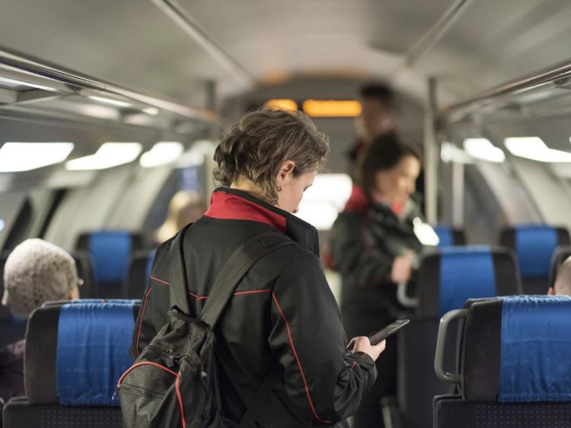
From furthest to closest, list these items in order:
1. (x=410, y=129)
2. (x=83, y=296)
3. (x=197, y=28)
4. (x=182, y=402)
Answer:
1. (x=410, y=129)
2. (x=197, y=28)
3. (x=83, y=296)
4. (x=182, y=402)

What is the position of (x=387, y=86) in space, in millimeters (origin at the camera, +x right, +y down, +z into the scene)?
(1460, -1827, 11920)

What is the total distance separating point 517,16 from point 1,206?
3584 millimetres

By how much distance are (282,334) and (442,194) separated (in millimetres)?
8049

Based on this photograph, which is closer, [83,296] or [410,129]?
[83,296]

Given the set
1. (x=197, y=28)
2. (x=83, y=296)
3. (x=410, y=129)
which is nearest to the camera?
(x=83, y=296)

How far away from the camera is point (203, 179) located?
32.2 ft

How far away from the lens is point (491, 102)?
576cm

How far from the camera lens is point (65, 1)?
3738 mm

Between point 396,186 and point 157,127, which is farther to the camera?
point 157,127

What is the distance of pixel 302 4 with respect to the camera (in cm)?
641

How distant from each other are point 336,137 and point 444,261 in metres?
7.69

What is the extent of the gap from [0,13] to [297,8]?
12.4ft

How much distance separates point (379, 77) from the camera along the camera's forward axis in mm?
11372

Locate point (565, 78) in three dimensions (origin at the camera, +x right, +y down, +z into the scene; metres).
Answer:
(1.28, -0.62, 3.81)

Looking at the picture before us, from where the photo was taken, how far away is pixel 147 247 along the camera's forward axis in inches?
299

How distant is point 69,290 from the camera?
3596mm

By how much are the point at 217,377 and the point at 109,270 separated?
470 cm

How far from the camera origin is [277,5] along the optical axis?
20.8 ft

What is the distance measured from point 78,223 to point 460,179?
4.53m

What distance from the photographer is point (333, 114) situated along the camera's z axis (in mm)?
12222

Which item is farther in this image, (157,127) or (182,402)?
(157,127)

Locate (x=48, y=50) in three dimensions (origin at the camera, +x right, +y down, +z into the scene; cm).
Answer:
(-108, -74, 377)
